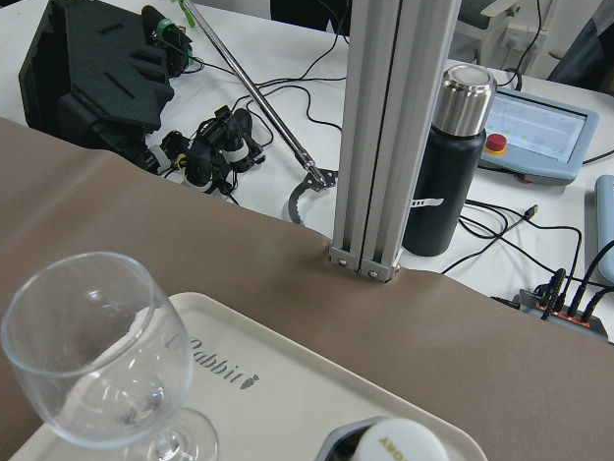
Point x=325, y=430 vs point x=350, y=305, which is nearer the lens? Tell me briefly.
Of point x=325, y=430 and point x=350, y=305, the shallower in depth is point x=325, y=430.
Distance of point x=350, y=305 relative to point x=315, y=428, in m? Tell me briefly.
The direct distance between point x=315, y=428 and point x=350, y=305 works out to 0.12 metres.
Between point x=120, y=190 and point x=470, y=129, how far is it, in m? Tell me briefly.
Point x=470, y=129 and point x=120, y=190 are 0.40 metres apart.
Depth-wise, which is further back, point x=120, y=190 or point x=132, y=407? Tell me briefly.
Checking point x=120, y=190 against point x=132, y=407, the farther from the camera turns out to be point x=120, y=190.
